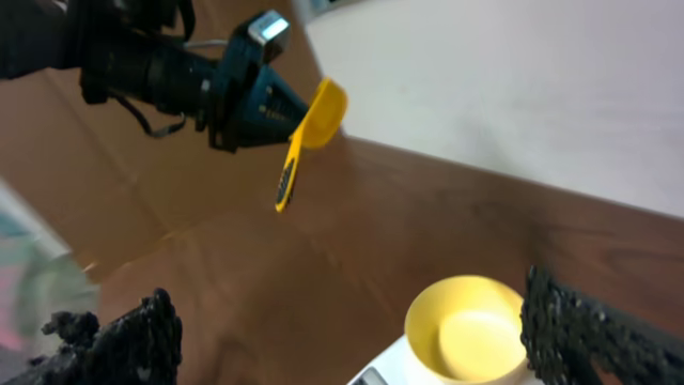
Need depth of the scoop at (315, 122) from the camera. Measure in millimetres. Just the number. 280
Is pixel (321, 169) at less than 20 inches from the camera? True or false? false
